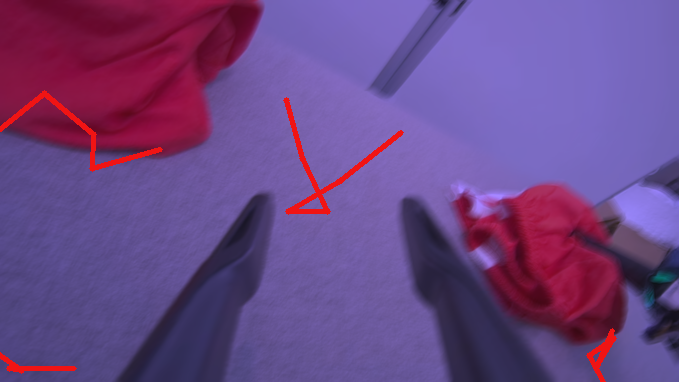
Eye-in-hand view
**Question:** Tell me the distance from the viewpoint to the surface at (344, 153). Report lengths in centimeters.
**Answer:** Around 28.1 cm.

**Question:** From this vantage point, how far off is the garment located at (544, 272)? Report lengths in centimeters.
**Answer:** That's 28.5 cm.

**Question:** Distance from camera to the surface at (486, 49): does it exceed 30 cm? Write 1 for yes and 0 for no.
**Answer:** 1

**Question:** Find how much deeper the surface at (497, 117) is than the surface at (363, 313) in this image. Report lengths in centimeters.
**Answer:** Just about 60.5 cm.

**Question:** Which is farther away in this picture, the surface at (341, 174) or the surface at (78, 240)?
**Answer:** The surface at (341, 174) is the more distant one.

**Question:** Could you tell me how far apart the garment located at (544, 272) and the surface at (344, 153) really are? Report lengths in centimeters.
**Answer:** About 20.6 cm apart.

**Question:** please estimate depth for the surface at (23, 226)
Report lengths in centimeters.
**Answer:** Roughly 12.7 cm.

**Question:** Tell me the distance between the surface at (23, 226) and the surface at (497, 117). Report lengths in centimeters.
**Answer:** My estimate is 87.9 cm.

